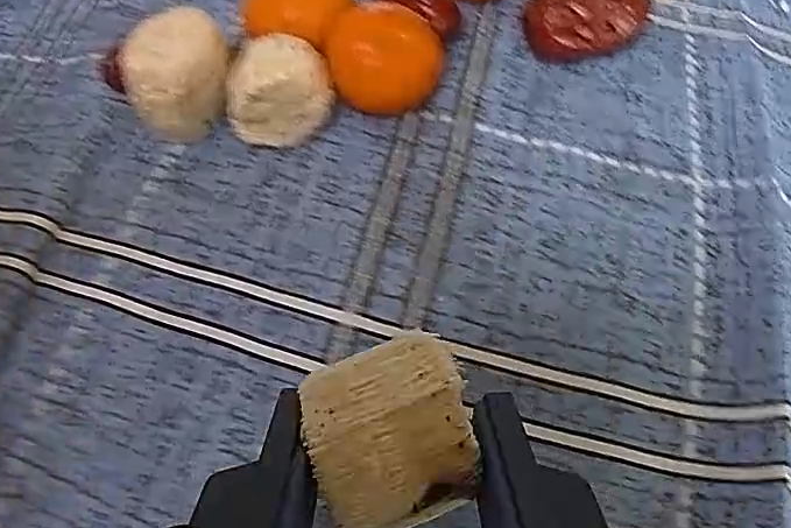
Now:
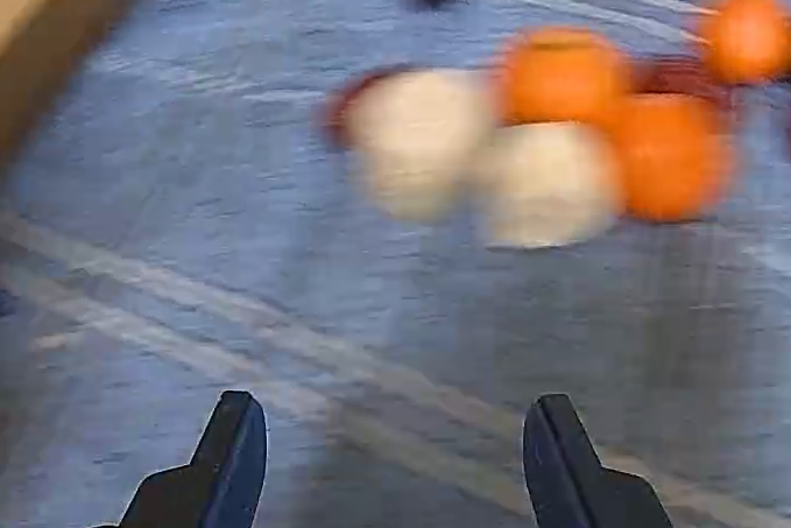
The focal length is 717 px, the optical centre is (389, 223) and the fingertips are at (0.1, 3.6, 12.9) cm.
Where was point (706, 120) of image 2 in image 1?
[418, 23]
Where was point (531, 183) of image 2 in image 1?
[252, 85]
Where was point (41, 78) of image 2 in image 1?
out of view
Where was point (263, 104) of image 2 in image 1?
[64, 67]
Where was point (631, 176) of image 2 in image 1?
[344, 74]
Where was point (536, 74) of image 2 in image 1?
[266, 2]
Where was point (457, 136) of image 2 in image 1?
[191, 56]
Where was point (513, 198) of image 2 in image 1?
[243, 105]
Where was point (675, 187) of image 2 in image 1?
[388, 80]
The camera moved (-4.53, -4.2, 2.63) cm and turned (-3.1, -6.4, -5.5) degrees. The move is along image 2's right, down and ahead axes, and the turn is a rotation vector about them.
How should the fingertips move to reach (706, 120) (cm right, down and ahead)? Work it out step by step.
In image 1: (418, 23)
Lens distortion: too large to triangulate
Depth by eye ≈ 17.0 cm
Right of the camera ≈ 8.1 cm
Down from the camera ≈ -2.6 cm
From the fingertips = (right, down, depth) - fingertips = (8.1, -2.6, 17.0) - (0.1, 3.6, 12.9) = (8.0, -6.2, 4.1) cm
Would closing now pinch that exact spot? no
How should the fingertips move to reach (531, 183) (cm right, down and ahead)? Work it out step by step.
In image 1: (252, 85)
Lens distortion: small
Without the rotation = (252, 85) rotated by (3.1, 6.4, 5.5) degrees = (348, 38)
Shift in x = 348 - 531 = -183 px
Pixels from centre = 348 - 389 = -41 px
Depth = (focal length * move right - pixels from centre * move ahead) / shift = (717 * (-4.53) - (-41) * 2.63) / (-183) = (-3248.01 - (-107.83)) / (-183) = -3140.18 / (-183) = 17.2 cm
Right of the camera = (x - centre x) * depth / focal length = (531 - 389) * 17.2 / 717 = 3.4 cm
Down from the camera = (y - centre y) * depth / focal length = (183 - 223) * 17.2 / 717 = -1.0 cm
From the fingertips = (right, down, depth) - fingertips = (3.4, -1.0, 17.2) - (0.1, 3.6, 12.9) = (3.3, -4.6, 4.3) cm
Would closing now pinch that exact spot? no
